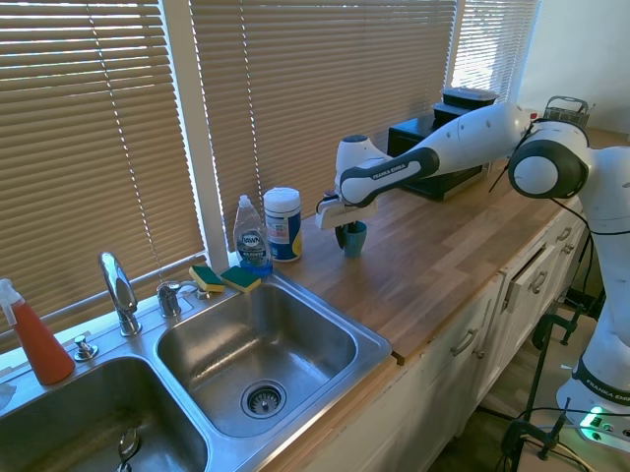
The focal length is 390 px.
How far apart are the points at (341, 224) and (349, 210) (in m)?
0.05
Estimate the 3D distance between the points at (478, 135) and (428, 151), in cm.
9.9
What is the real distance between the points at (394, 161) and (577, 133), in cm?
33.3
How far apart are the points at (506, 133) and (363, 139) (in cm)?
35.8
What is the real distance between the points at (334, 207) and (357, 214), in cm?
9.5
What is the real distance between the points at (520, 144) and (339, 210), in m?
0.49
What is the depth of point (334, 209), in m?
1.09
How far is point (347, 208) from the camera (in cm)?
111.5
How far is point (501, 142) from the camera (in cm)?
74.3
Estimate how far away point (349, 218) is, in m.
1.14
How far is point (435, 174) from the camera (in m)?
0.83
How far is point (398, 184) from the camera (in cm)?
86.6
